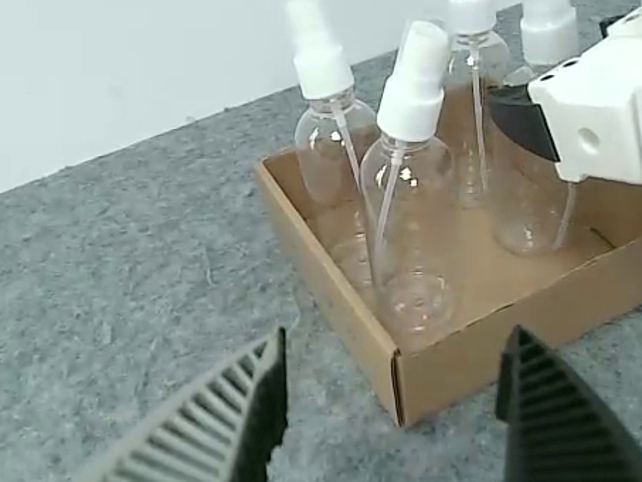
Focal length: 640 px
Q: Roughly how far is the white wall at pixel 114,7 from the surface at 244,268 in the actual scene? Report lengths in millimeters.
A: around 202 millimeters
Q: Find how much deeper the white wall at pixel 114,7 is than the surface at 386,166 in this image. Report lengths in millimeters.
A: around 171 millimeters
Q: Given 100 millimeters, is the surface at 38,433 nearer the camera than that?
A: no
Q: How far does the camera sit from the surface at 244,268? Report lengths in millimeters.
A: around 325 millimeters
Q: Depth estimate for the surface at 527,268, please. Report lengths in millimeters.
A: around 293 millimeters
